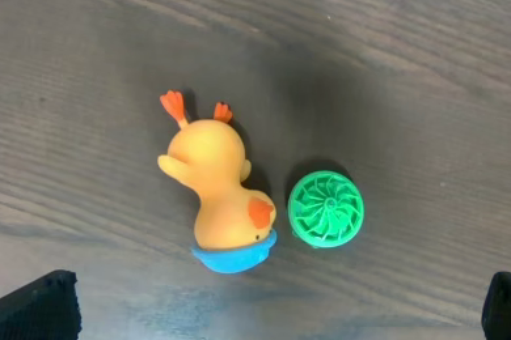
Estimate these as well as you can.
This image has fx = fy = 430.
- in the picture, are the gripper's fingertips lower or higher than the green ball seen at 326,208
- lower
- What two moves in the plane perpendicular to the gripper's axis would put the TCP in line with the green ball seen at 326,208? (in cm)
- right: 3.4 centimetres; down: 8.9 centimetres
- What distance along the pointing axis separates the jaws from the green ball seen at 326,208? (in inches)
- about 6.4 inches
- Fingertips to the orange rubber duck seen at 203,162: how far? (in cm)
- about 18.0 centimetres
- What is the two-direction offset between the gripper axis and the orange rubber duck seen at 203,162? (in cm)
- left: 4.5 centimetres; down: 5.6 centimetres
